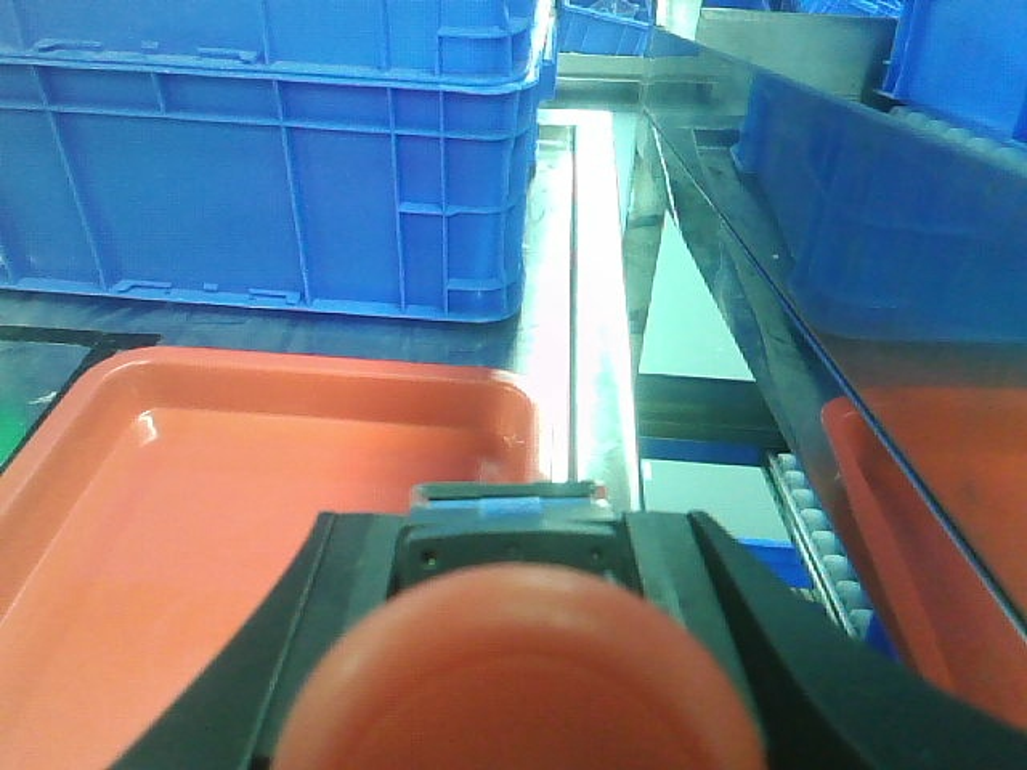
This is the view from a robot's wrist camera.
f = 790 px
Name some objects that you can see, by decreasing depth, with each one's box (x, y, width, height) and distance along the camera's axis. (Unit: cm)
blue plastic crate: [884, 0, 143, 140], 60.0 cm
blue plastic crate: [0, 45, 542, 276], 49.6 cm
blue plastic crate: [0, 0, 552, 83], 43.0 cm
orange plastic tray: [0, 348, 539, 422], 40.7 cm
orange plastic tray: [823, 388, 204, 340], 31.5 cm

